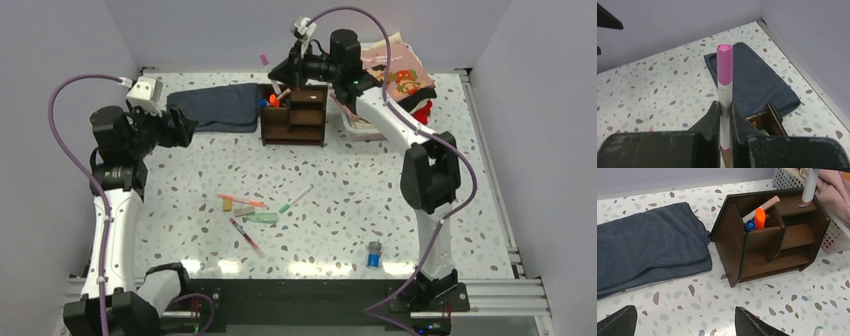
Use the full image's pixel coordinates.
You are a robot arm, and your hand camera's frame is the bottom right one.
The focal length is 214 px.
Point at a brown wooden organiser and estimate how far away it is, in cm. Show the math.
Location: (734, 246)
Opposite edges: (716, 245), (829, 217)
Apparent span = sqrt((829 - 716)**2 + (245 - 217)**2) = 116 px
True span ~ 22.8 cm
Depth = focal length * true span / apparent span = 214 * 22.8 / 116 = 42.1 cm
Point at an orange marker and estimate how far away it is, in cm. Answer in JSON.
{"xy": [760, 218], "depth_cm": 36.0}
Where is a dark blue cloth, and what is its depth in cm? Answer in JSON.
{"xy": [632, 248], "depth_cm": 45.3}
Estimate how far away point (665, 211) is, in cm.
50.4
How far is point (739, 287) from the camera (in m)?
0.461
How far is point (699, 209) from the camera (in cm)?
54.7
